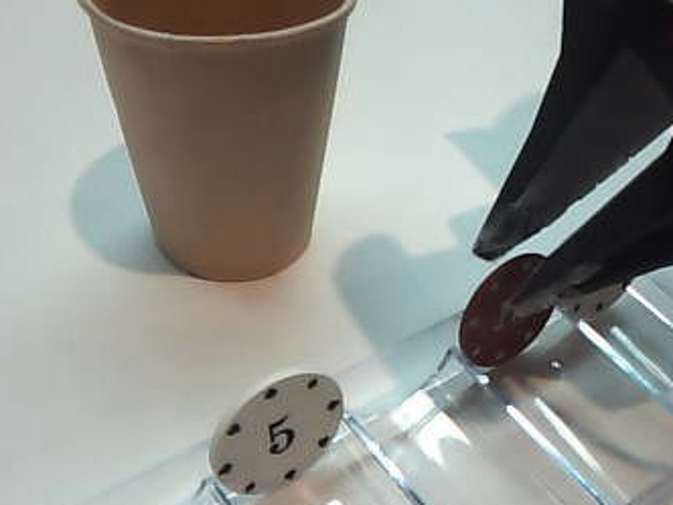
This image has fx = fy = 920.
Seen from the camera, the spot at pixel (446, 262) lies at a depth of 310 mm.
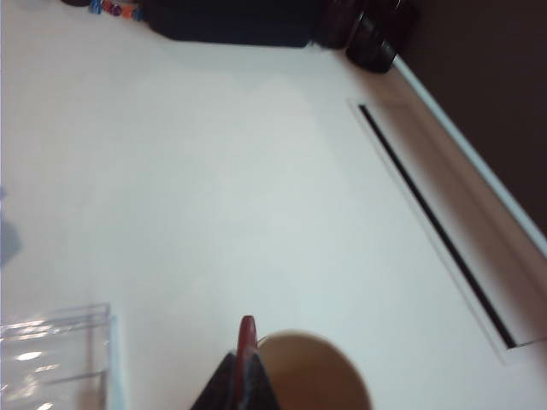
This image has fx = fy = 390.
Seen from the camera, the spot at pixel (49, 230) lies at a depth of 312 mm.
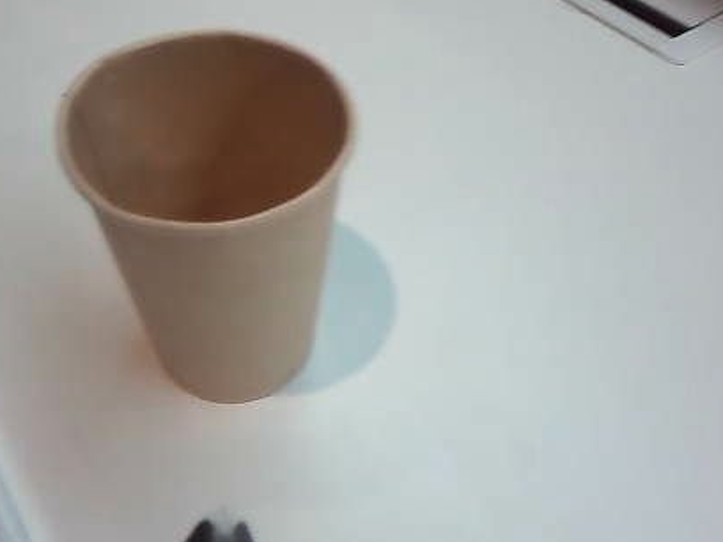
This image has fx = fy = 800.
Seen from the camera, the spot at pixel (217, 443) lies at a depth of 241 mm.
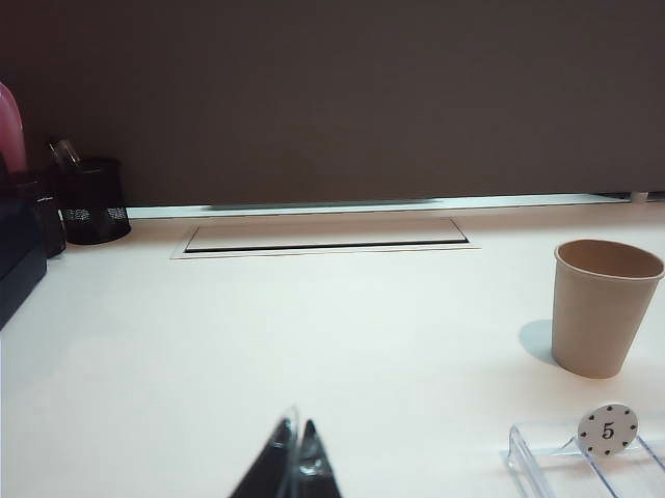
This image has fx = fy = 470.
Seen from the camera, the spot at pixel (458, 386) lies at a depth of 361 mm.
